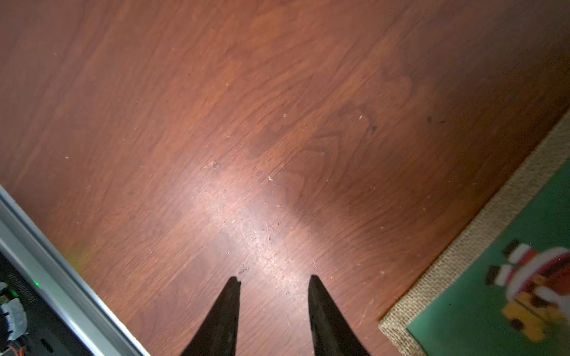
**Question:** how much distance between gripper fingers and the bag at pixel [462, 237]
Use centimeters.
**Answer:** 13.1 centimeters.

